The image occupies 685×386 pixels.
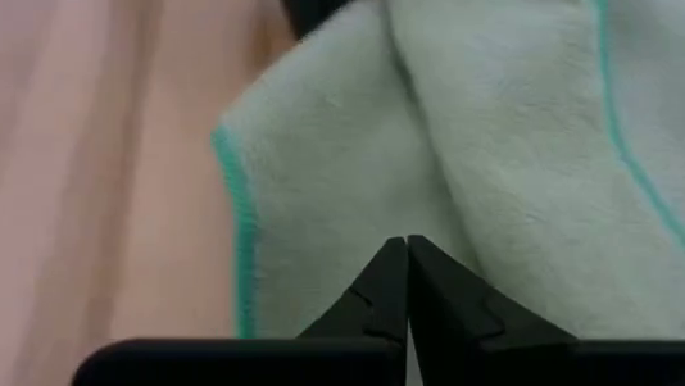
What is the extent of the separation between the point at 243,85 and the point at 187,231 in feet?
0.20

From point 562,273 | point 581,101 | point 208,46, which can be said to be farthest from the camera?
point 208,46

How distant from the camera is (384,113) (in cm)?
13.9

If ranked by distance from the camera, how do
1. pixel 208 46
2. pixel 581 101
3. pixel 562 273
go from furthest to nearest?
pixel 208 46 → pixel 581 101 → pixel 562 273

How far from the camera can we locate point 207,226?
130 mm

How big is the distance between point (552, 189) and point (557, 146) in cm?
1.5

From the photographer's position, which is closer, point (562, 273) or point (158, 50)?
point (562, 273)

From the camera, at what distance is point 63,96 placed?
0.518 ft

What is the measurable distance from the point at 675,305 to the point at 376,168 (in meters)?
0.09

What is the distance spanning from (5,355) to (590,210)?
0.540ft

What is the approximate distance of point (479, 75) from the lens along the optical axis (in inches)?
5.22

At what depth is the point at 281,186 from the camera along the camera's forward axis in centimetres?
12.5

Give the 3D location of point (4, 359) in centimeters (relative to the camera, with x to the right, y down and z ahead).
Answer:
(-8.8, 4.4, 11.4)

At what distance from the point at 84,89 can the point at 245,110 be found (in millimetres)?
73

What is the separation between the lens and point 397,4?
0.488 ft

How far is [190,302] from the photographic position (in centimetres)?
11.9

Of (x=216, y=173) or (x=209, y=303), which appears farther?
(x=216, y=173)

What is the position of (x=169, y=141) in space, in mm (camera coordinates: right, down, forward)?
(-59, -18, 145)

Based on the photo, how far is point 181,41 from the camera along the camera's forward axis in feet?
0.56

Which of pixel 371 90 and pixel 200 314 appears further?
pixel 371 90

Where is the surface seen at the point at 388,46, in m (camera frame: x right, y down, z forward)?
(0.017, -0.053, 0.148)

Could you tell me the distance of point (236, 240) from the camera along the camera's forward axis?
0.402 feet

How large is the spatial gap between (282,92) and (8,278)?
9.6 centimetres
